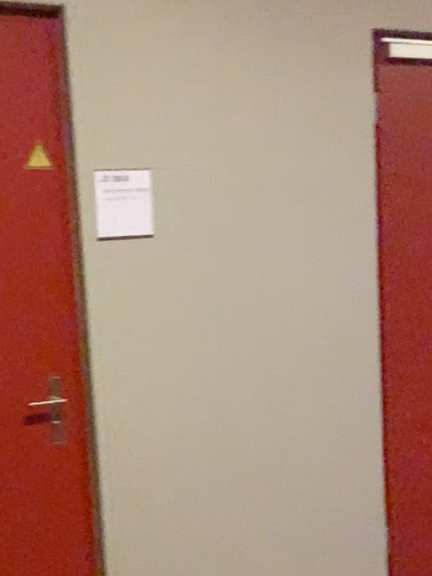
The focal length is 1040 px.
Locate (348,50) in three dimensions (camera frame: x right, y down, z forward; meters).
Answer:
(0.47, -0.85, 3.95)

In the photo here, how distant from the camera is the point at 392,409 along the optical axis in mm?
4117

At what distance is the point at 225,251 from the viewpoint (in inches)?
142

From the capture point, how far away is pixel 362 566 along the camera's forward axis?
158 inches

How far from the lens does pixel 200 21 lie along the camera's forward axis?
3.54 meters

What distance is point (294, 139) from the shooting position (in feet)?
12.5

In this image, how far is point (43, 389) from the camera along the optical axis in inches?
127

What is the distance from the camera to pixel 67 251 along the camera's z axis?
3.27 m

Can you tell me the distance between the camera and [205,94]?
3.56 m

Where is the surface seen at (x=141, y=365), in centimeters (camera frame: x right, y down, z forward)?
(-24, 25, 341)

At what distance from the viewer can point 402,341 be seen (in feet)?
13.6
